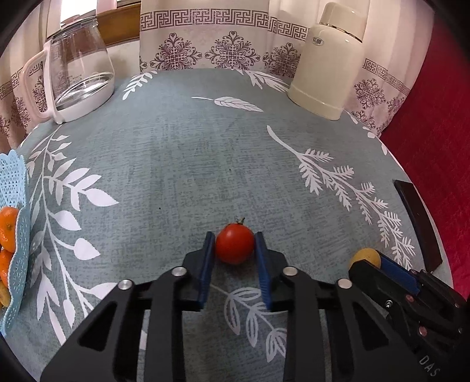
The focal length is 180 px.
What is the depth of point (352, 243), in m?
0.139
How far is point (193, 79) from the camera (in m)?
0.310
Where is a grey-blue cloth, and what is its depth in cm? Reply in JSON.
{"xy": [182, 164], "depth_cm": 16.9}
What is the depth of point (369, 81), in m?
0.467
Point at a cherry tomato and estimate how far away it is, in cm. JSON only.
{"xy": [235, 246], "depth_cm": 10.8}
